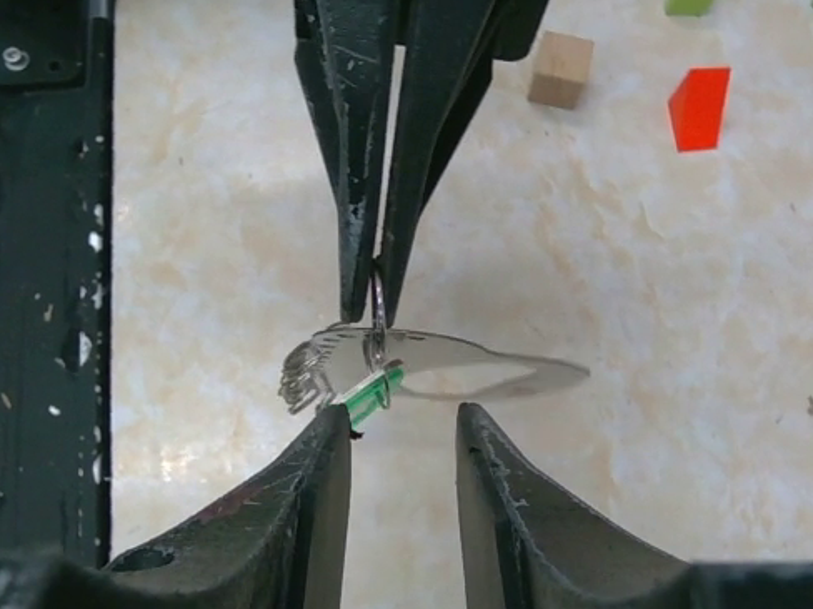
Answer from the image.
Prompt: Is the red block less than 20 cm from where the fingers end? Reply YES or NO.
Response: NO

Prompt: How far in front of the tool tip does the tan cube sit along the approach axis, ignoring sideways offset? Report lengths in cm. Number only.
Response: 30.3

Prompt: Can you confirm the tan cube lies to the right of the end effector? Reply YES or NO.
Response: YES

